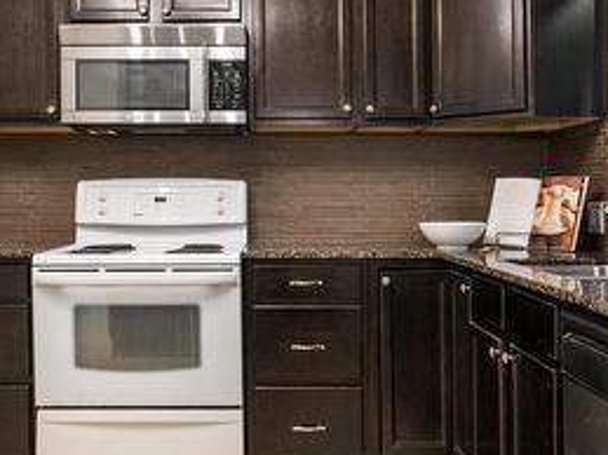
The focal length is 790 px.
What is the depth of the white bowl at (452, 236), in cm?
333.2
